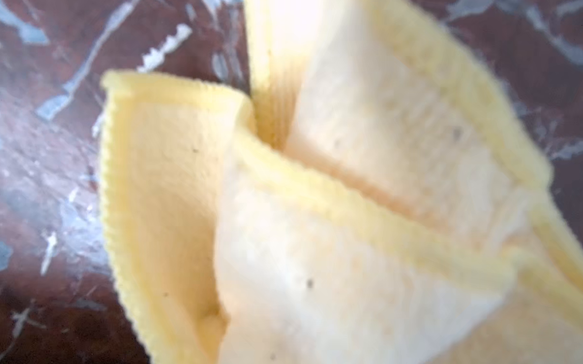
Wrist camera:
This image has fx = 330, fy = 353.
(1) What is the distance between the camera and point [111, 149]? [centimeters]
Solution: 7.4 centimeters from the camera.
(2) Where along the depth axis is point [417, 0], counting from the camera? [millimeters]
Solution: Estimated at 79 millimeters.
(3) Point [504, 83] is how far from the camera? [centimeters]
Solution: The camera is 8.9 centimeters from point [504, 83].
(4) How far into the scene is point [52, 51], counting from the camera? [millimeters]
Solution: Depth: 69 millimeters.
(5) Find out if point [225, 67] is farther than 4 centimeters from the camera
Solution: Yes.
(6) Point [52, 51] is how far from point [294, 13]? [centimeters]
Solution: approx 5.2 centimeters
